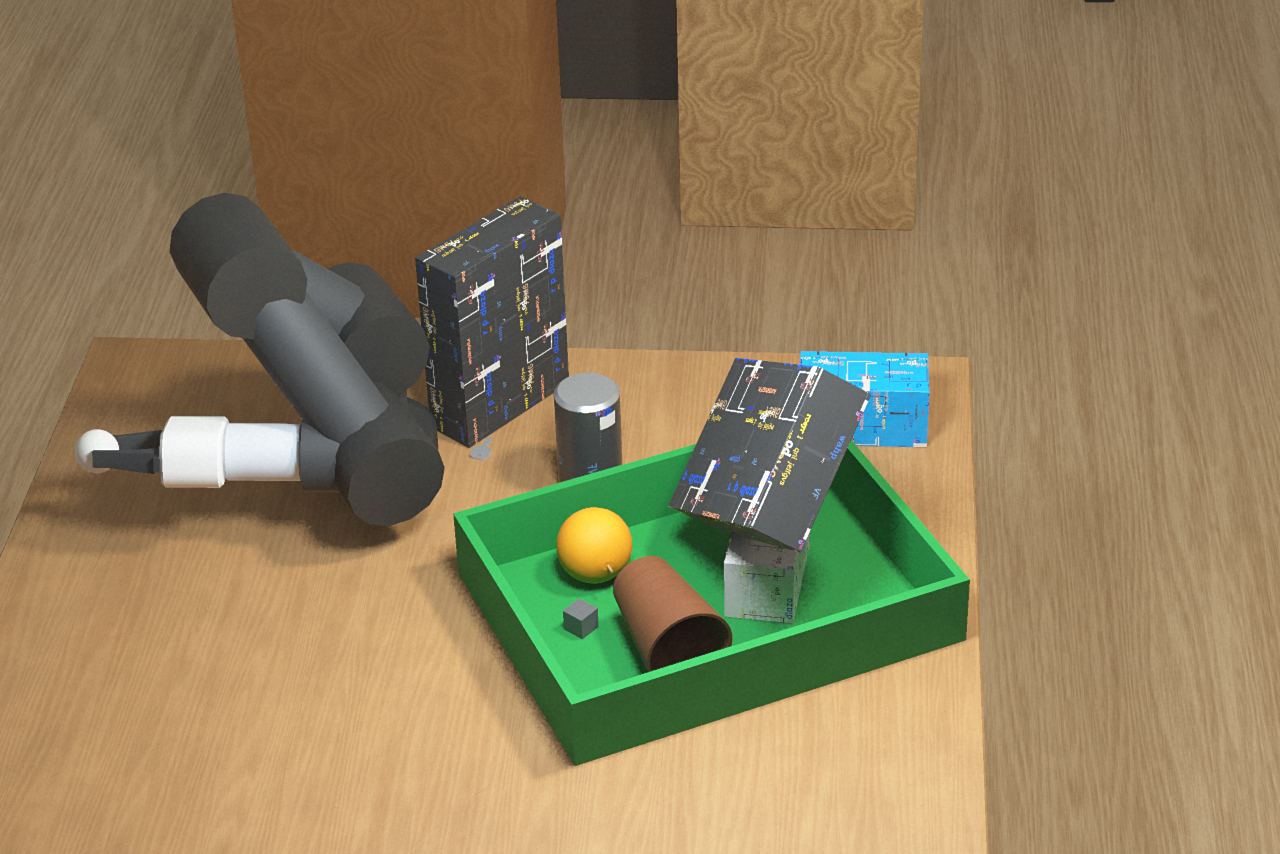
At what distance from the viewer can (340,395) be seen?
8.364 ft

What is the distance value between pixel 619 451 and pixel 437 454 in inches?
7.83

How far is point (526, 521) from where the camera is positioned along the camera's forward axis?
258.2cm

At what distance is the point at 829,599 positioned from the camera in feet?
8.35

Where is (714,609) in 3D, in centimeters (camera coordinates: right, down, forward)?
(7.2, 17.5, 253.7)

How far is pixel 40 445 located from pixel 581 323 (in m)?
0.83

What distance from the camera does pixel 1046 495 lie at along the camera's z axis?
3.70 meters

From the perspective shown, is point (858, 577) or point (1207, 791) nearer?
point (858, 577)

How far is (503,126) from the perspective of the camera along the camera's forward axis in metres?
3.88

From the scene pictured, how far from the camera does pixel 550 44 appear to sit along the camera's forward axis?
4.06m

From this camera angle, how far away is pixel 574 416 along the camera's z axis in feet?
8.56

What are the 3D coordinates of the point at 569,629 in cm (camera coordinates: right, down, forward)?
(-6.7, 19.3, 251.3)

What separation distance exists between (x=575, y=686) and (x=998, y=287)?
1.84 meters

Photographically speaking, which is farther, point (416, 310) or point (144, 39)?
point (144, 39)

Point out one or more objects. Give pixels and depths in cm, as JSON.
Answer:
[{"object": "box", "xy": [770, 451], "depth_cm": 240.9}, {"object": "key", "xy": [482, 451], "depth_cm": 274.9}]

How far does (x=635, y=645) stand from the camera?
98.34 inches

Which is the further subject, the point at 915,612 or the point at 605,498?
the point at 605,498

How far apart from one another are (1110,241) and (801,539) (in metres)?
1.96
